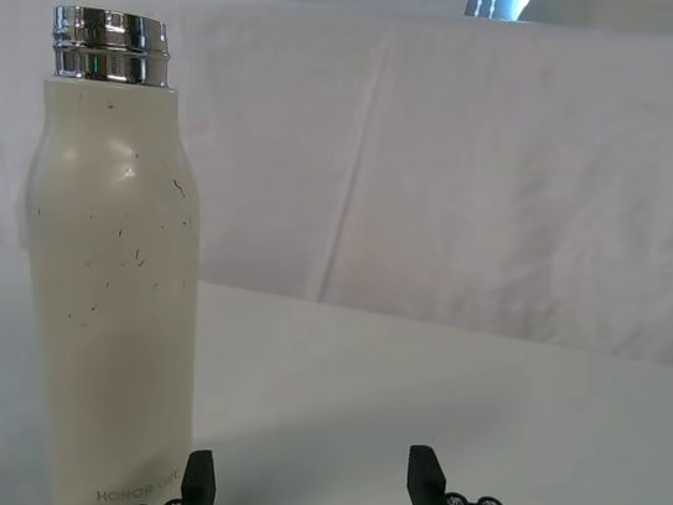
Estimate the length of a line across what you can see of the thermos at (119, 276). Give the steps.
True size ~ 6.2 cm
Edge pixels: (31, 276), (197, 276)
Size in pixels = 197 - 31 = 166 px
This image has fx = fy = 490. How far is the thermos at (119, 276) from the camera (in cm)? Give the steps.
Depth = focal length * true size / size in pixels = 490 * 6.2 / 166 = 18.3 cm
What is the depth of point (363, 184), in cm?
54.4
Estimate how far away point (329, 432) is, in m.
0.334
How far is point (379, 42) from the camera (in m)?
0.498
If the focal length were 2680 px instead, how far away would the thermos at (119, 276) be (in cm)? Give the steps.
Depth = focal length * true size / size in pixels = 2680 * 6.2 / 166 = 100.1 cm
